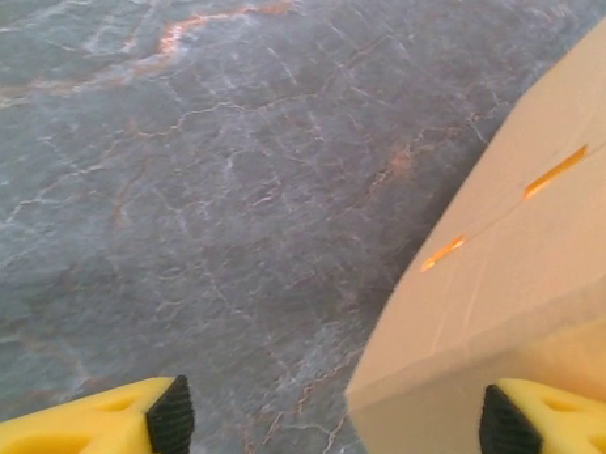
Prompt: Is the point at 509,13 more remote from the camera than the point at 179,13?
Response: yes

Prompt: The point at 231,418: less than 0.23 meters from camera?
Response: yes

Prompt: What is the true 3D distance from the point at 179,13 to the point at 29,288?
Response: ~0.137 meters

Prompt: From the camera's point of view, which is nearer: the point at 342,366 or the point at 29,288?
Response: the point at 29,288

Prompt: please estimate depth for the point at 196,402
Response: ~0.157 meters

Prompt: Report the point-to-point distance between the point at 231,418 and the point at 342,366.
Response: ~0.042 meters

